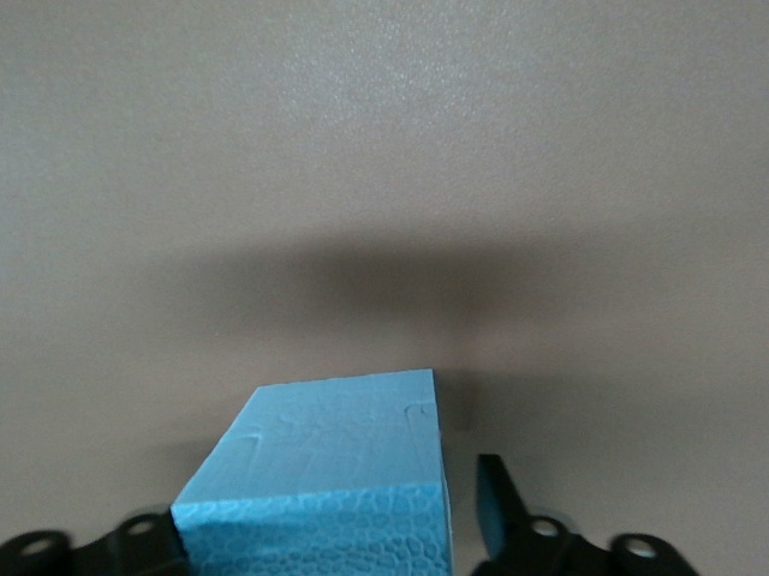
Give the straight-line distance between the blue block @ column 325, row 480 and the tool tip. Roughly 67 mm.
